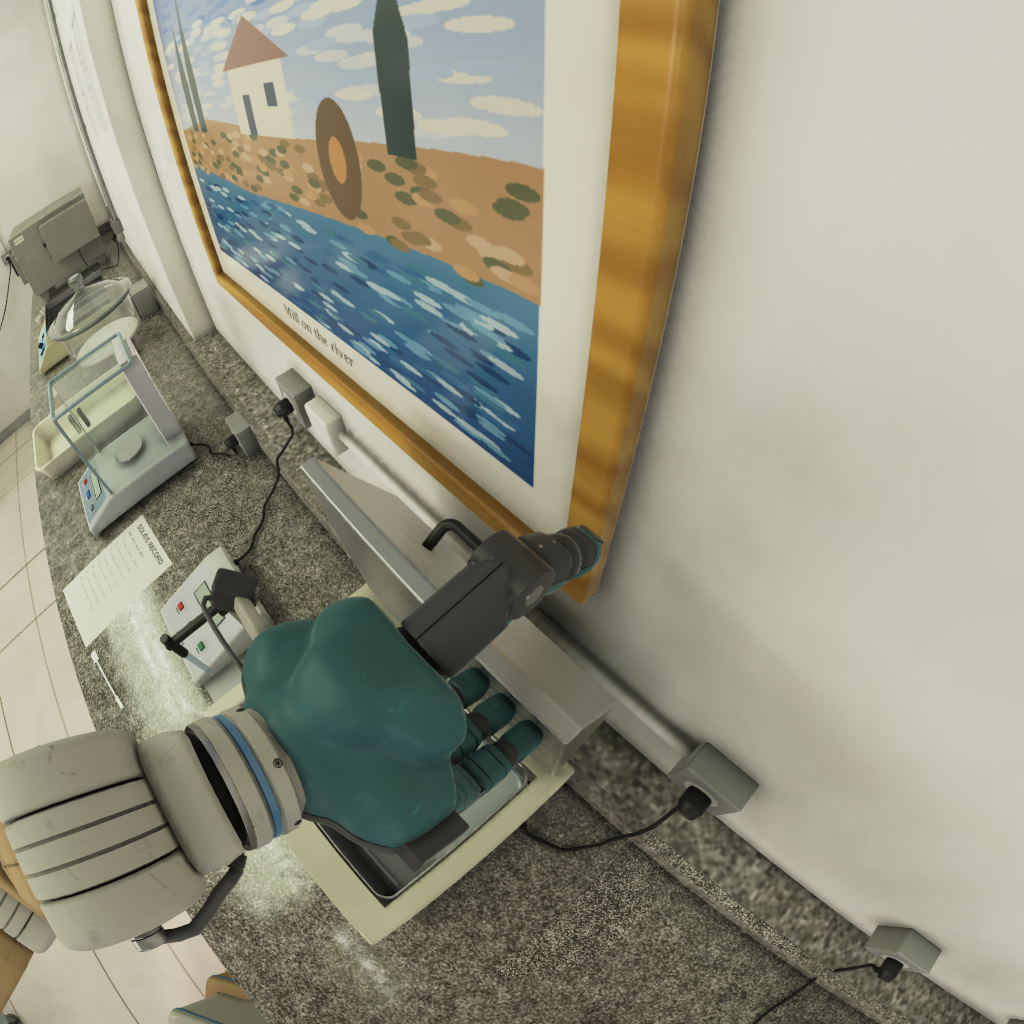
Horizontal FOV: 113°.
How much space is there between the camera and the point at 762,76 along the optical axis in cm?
12.9

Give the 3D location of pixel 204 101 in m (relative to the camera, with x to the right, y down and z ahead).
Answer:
(-0.413, -0.552, 0.453)

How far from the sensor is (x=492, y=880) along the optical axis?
2.155 feet

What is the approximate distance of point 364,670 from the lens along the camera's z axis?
0.190m

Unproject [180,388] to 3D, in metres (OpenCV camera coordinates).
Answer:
(-1.019, -0.380, 1.338)

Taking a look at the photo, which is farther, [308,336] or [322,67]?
[308,336]

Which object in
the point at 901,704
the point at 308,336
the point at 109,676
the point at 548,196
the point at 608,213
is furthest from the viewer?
the point at 109,676

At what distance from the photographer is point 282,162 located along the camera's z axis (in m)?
0.410

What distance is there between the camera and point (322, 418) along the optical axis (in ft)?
2.631

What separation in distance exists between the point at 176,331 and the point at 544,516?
178.3 centimetres

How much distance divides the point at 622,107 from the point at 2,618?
3.349m

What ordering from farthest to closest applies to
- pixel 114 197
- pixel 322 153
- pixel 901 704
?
1. pixel 114 197
2. pixel 322 153
3. pixel 901 704

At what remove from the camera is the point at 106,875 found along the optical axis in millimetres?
99

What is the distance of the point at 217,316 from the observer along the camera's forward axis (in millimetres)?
1252

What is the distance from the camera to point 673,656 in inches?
17.94

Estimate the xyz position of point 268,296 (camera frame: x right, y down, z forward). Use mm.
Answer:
(-383, -339, 705)

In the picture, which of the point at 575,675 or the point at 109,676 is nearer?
the point at 575,675

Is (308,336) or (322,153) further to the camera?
(308,336)

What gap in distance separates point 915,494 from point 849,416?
4.9 centimetres

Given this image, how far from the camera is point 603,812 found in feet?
2.258

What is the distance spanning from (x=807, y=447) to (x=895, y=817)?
1.205 ft

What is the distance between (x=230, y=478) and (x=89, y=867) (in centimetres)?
117.7

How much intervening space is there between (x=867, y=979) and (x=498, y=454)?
0.972m
